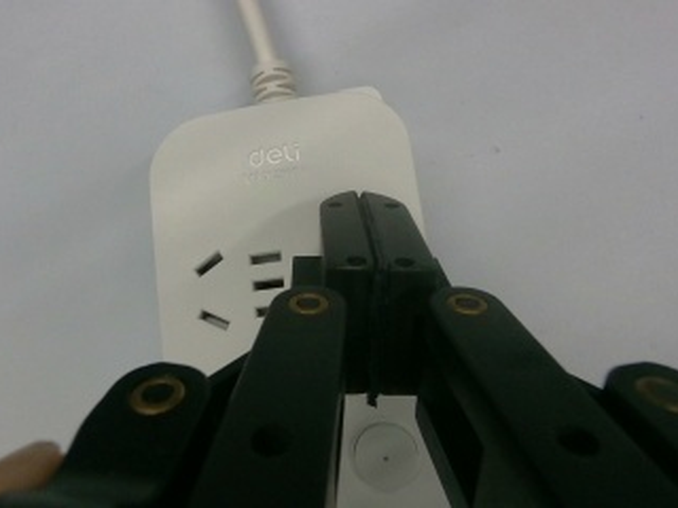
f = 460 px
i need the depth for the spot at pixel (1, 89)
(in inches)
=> About 6.5 inches from the camera.
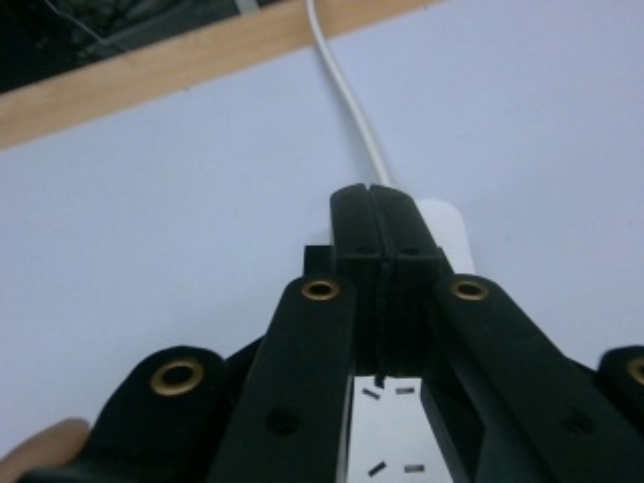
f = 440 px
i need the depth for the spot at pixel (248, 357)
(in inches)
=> About 2.8 inches from the camera.
